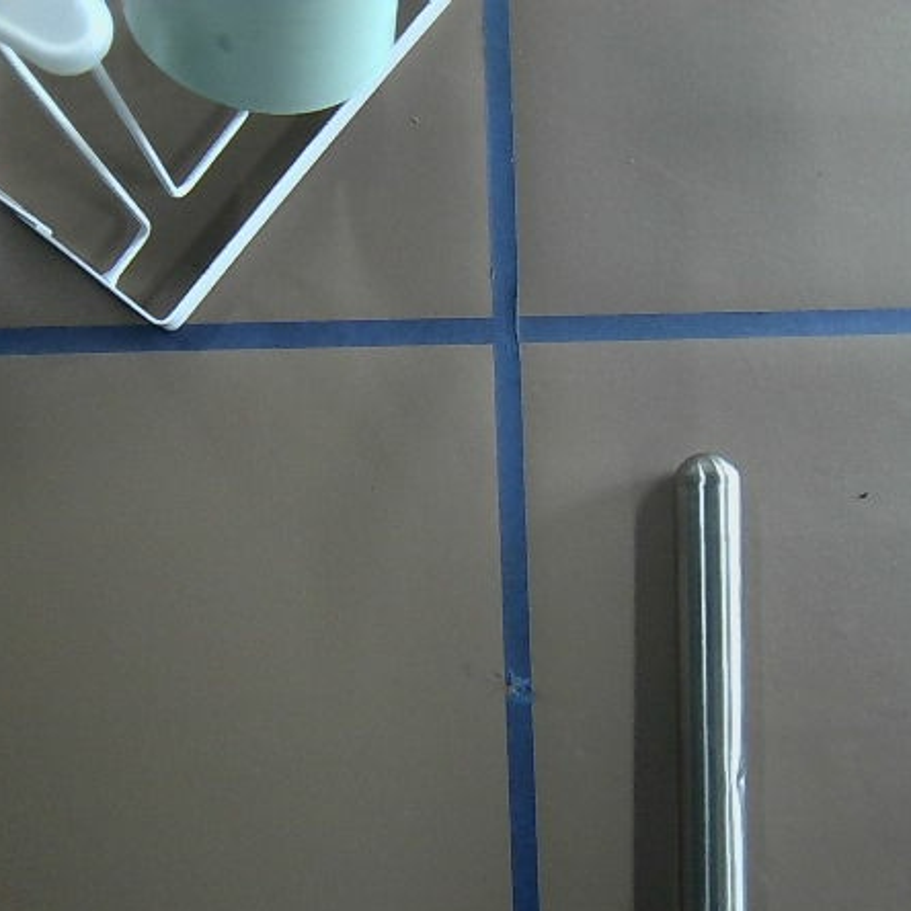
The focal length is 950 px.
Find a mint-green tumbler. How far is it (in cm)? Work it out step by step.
Location: (261, 56)
Endpoints: (150, 57), (388, 57)
Size in pixels = 388 - 150 = 238 px
Physical size ≈ 6.3 cm
Distance = focal length * physical size / size in pixels = 950 * 6.3 / 238 = 25.1 cm
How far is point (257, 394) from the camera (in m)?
0.349
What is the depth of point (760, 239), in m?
0.362
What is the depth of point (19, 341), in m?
0.342
